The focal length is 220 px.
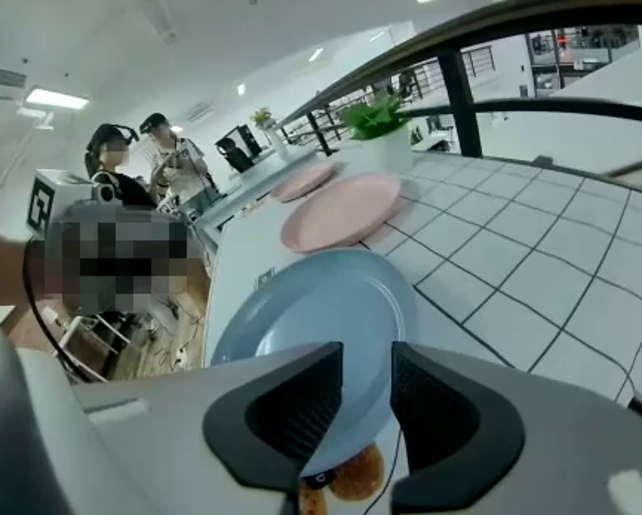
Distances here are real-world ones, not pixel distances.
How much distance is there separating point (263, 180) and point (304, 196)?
0.651 metres

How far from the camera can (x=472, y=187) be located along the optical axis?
28.4 cm

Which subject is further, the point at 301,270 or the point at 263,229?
the point at 263,229

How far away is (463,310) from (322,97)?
1373mm

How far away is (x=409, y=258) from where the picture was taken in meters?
0.258

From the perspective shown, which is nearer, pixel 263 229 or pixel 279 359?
pixel 279 359

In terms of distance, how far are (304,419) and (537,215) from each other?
0.982 ft

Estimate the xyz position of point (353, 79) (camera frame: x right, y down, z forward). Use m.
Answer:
(0.108, -0.749, 0.769)

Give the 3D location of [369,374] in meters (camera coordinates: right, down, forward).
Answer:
(0.039, 0.103, 0.181)

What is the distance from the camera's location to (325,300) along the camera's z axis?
0.272m

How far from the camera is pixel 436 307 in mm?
195

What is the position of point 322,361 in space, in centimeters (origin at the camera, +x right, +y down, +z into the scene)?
(0.0, 4.3, 9.0)

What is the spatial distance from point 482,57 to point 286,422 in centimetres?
806.4

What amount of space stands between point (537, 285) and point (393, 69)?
77.6cm

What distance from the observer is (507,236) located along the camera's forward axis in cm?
19.4

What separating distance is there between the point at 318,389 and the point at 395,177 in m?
0.366

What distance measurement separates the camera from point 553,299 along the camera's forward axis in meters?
0.126

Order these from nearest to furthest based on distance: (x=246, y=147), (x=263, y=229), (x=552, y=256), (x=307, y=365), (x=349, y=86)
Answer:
1. (x=307, y=365)
2. (x=552, y=256)
3. (x=263, y=229)
4. (x=349, y=86)
5. (x=246, y=147)

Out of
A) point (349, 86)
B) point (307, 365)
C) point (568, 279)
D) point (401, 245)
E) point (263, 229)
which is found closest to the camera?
point (307, 365)

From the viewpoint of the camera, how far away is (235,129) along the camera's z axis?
2590 millimetres

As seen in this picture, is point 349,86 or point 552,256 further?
point 349,86

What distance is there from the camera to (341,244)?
0.321 meters

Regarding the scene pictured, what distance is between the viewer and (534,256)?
16.1cm
